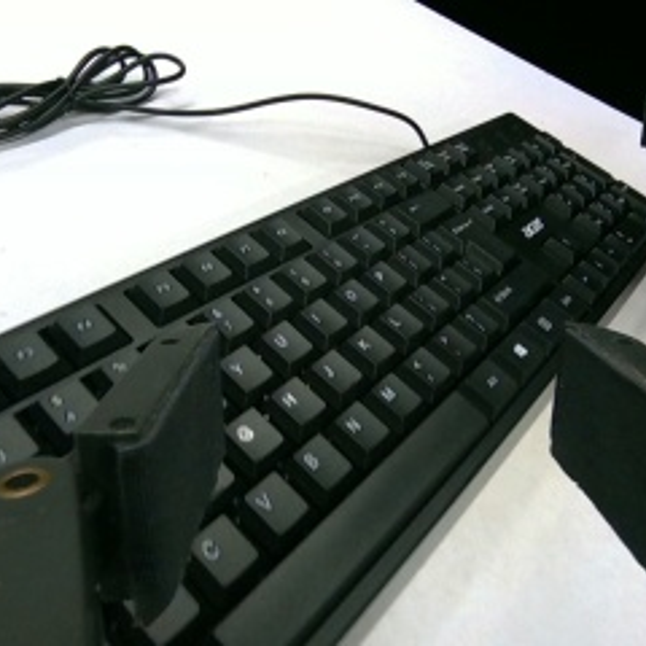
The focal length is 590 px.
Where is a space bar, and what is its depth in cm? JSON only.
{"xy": [275, 615], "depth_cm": 14.0}
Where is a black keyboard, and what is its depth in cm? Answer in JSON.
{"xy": [391, 297], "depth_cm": 22.8}
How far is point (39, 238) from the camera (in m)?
0.228
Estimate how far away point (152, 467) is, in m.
0.069
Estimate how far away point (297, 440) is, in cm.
17.6
